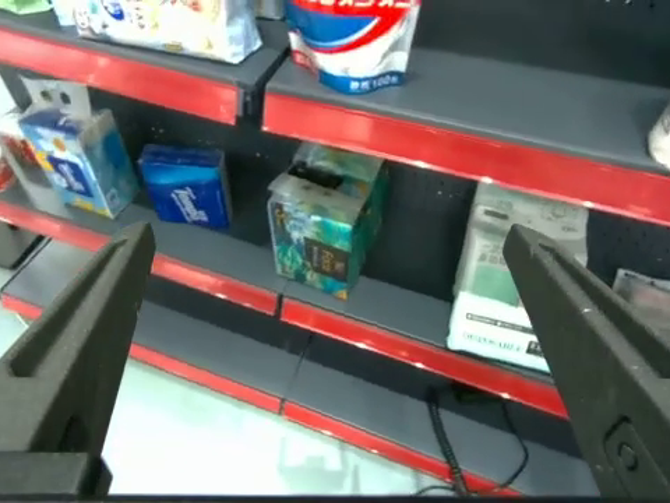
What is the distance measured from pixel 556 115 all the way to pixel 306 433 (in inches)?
36.93

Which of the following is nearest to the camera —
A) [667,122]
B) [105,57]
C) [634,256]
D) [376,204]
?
[667,122]

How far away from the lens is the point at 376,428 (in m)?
0.99

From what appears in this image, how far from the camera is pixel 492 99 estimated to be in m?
0.47

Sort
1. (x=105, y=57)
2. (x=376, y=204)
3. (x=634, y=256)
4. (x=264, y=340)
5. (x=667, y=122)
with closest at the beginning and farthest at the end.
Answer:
(x=667, y=122), (x=105, y=57), (x=376, y=204), (x=634, y=256), (x=264, y=340)

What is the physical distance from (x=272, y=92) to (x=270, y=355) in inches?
27.64

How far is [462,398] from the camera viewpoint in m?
1.03

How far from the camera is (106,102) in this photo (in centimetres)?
78.7

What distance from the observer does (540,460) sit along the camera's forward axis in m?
1.02

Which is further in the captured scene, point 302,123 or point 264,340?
point 264,340

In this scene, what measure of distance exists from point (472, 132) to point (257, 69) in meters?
0.23

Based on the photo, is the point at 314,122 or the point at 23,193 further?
the point at 23,193

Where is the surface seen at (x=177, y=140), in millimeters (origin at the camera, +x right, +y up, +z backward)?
(-318, 225, -912)

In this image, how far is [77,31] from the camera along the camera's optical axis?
0.52m

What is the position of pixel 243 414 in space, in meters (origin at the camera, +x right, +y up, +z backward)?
(-0.233, -0.415, -1.151)

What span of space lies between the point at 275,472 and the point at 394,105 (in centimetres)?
94.3

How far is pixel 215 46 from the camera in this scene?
47.3cm

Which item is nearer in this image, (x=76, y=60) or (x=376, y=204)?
(x=76, y=60)

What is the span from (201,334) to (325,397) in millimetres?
320

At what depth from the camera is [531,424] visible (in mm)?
1053

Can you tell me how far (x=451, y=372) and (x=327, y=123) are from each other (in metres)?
0.45

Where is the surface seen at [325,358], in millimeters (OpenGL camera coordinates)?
(-22, -245, -1054)

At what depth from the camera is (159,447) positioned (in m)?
1.10
